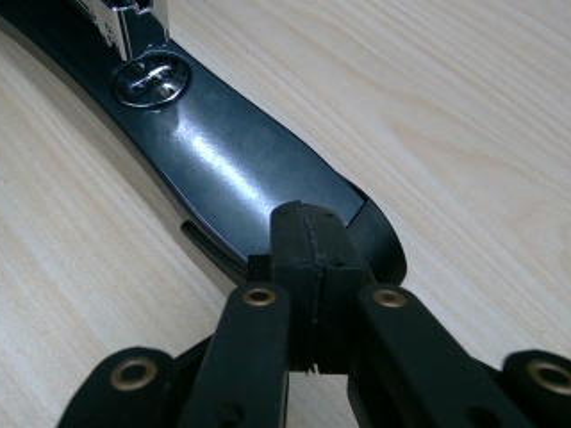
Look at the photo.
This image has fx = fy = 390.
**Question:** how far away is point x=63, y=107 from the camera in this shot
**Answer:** 0.14 m

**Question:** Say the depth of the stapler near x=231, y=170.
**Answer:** 0.12 m

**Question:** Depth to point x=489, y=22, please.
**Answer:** 0.21 m

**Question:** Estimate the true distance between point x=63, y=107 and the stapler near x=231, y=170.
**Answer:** 0.07 m

